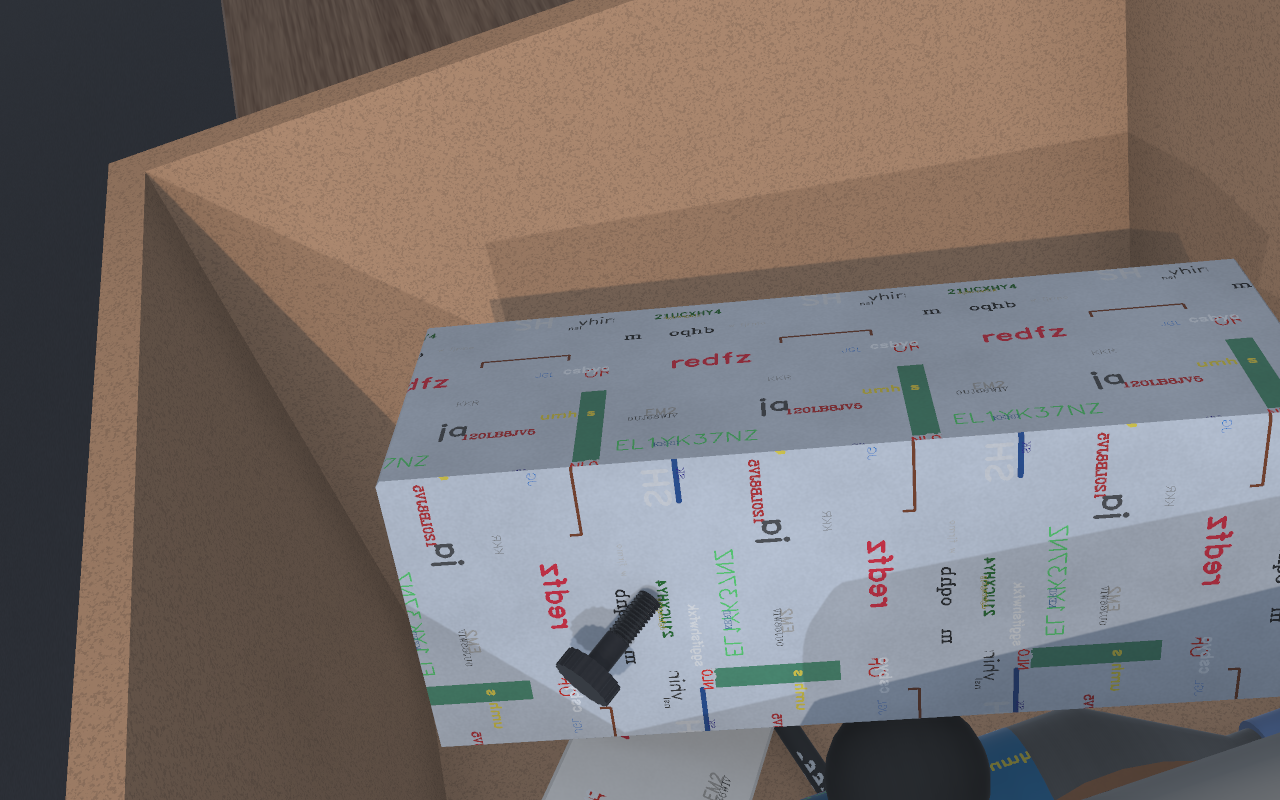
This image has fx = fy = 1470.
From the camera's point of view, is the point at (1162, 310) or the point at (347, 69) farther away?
Farther: the point at (347, 69)
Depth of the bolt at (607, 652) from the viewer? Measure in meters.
Depth: 0.319 m.
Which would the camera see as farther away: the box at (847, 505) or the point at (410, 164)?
The point at (410, 164) is the farther one.
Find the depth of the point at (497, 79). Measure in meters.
Depth: 0.401 m.
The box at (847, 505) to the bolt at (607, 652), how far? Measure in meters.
Looks like 0.061 m.
